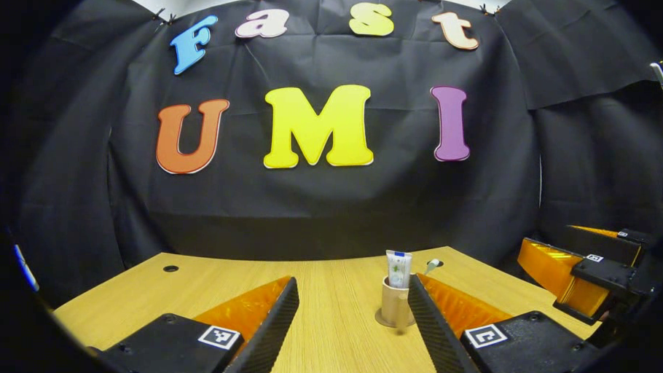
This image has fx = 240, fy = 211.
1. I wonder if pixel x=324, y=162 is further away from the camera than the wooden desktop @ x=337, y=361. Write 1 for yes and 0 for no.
1
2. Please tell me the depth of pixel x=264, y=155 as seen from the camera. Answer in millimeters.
approximately 535 millimeters
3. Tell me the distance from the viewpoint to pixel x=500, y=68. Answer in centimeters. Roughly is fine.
approximately 47 centimeters
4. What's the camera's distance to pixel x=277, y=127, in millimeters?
approximately 527 millimeters
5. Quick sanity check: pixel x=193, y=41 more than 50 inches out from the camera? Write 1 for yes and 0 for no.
0
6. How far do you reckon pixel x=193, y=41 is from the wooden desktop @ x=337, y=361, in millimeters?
approximately 979 millimeters
